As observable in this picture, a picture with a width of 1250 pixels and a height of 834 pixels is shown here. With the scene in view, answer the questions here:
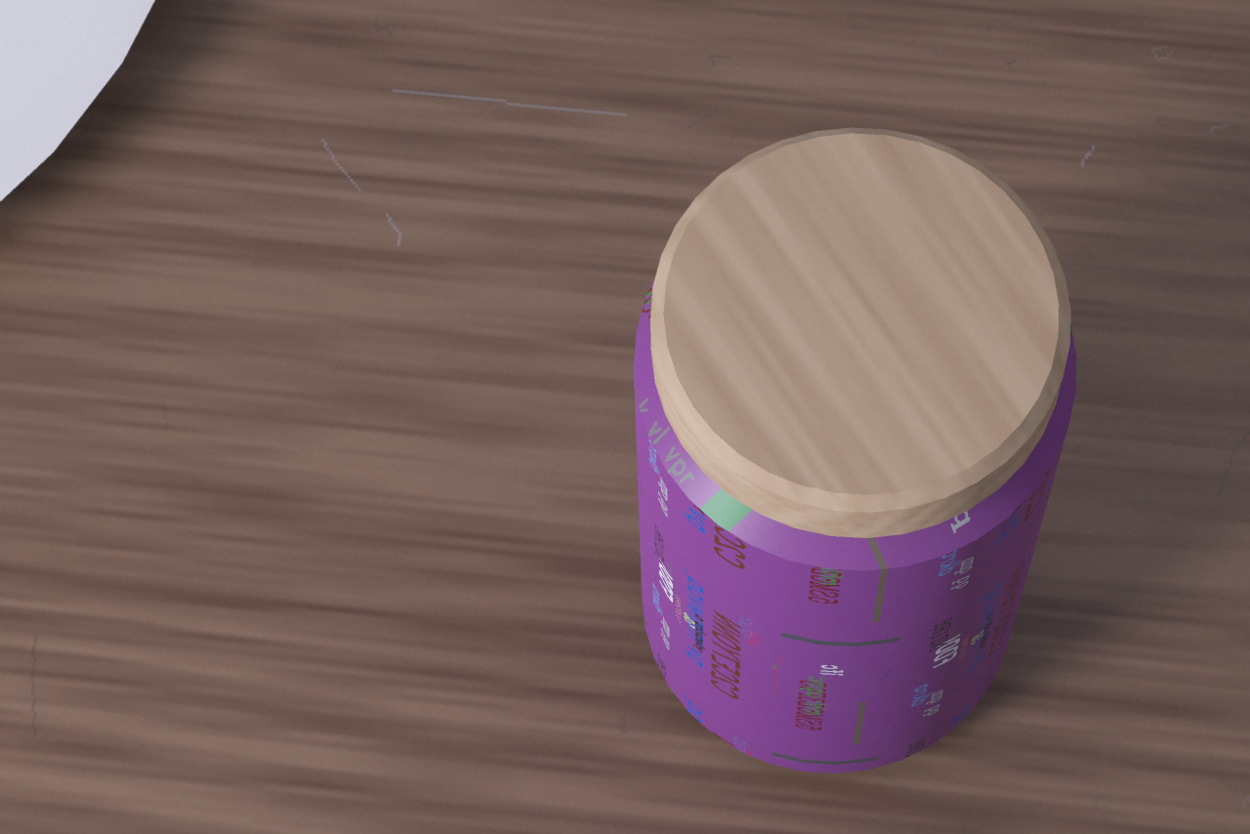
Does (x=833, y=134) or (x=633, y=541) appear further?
(x=633, y=541)

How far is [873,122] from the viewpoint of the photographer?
679 millimetres

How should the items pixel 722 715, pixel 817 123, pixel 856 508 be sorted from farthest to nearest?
pixel 817 123, pixel 722 715, pixel 856 508

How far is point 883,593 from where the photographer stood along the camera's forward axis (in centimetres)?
53.1

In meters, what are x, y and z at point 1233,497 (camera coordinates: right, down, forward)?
(0.115, 0.015, 0.648)

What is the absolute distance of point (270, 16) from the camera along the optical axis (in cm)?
69.0

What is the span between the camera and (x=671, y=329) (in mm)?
514

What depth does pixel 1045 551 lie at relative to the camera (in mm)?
645

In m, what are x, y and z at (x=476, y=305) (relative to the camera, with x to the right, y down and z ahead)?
(-0.029, -0.022, 0.666)

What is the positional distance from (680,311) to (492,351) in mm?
150

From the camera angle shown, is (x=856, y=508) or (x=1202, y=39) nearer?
(x=856, y=508)

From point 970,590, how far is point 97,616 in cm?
18.2

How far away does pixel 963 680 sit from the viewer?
1.959ft

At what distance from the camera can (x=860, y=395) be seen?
51.0 centimetres

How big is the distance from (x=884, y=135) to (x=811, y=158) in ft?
0.039

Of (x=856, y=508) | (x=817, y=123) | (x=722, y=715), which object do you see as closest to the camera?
(x=856, y=508)

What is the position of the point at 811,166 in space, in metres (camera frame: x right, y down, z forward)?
(0.028, -0.038, 0.524)

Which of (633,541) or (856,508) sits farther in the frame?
(633,541)

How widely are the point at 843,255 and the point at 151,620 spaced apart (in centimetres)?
18.5

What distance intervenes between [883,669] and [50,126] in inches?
8.07

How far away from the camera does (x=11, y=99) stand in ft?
2.188

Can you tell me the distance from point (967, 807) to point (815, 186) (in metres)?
0.152

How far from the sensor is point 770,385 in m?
0.511
